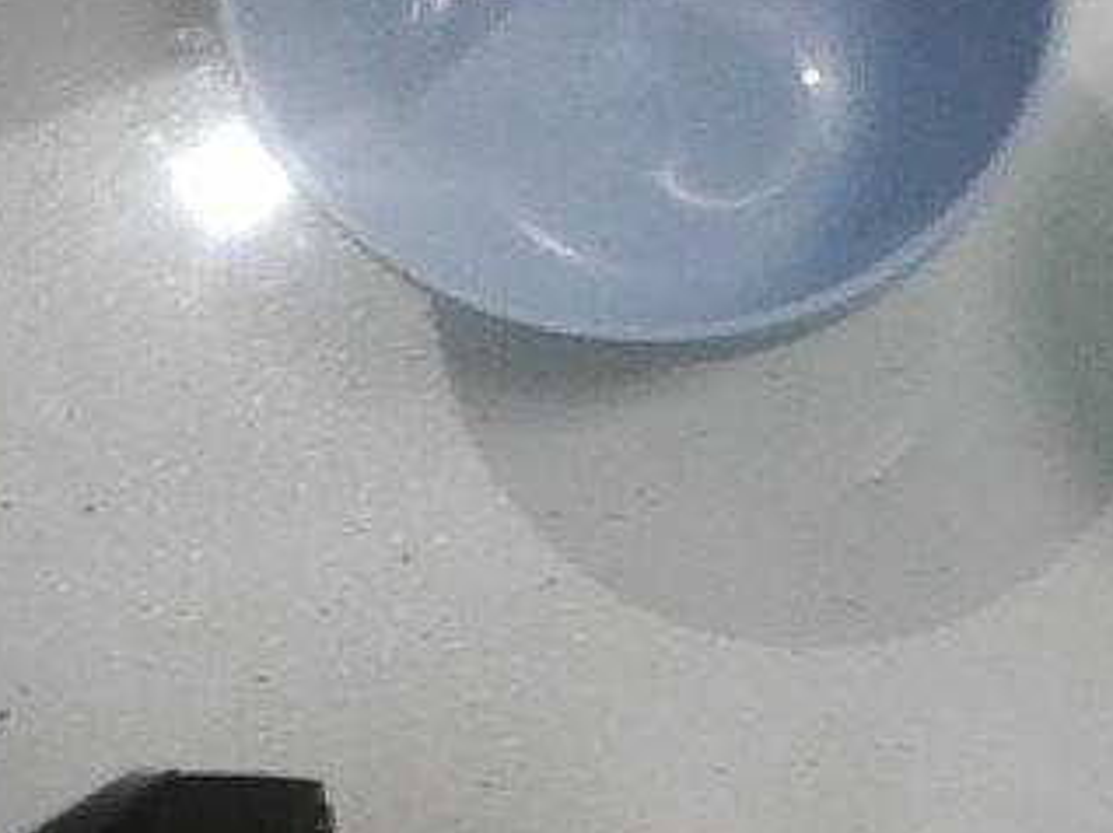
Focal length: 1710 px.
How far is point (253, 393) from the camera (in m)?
0.313
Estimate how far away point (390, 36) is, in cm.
31.4
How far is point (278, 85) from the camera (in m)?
0.271
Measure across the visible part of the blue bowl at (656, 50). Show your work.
Physical span ≈ 12.6 cm
Edge pixels: (232, 49), (1044, 49)
Apparent span = 1044 − 232 = 812 px
